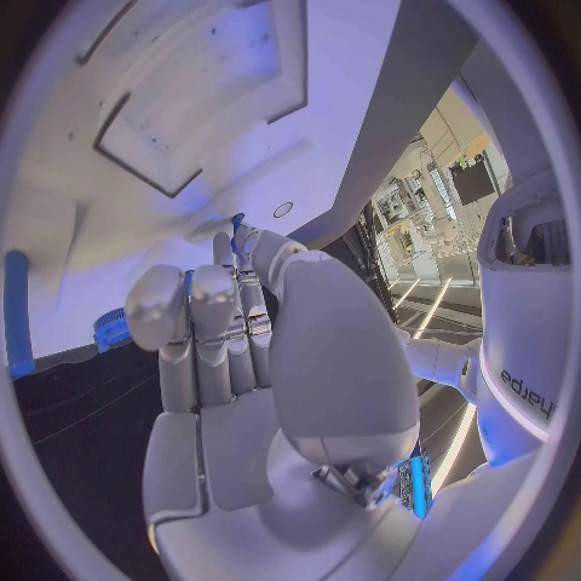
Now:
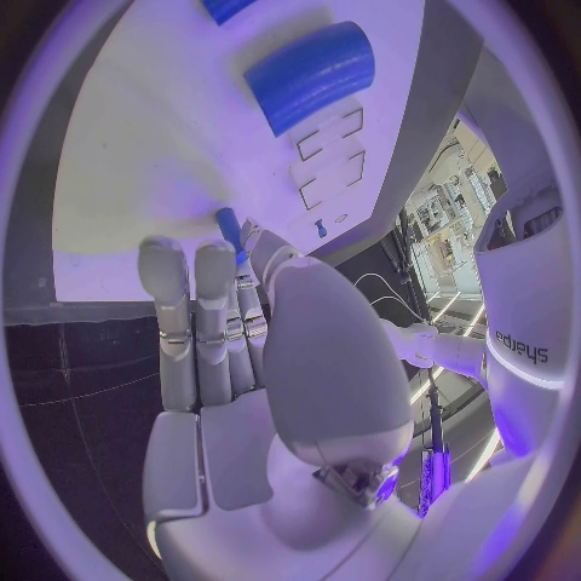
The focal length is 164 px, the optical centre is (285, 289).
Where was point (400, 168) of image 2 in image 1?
[380, 132]
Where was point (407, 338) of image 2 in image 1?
hidden
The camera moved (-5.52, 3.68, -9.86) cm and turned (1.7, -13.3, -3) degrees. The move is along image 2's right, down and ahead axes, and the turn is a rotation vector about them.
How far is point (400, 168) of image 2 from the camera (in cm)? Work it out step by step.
Match in image 1: (380, 132)
Lens distortion: too large to triangulate
Estimated depth ≈ 19.6 cm
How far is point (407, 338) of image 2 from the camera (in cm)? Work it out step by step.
Match in image 1: hidden, so can't triangulate
Estimated depth ≈ 40.0 cm
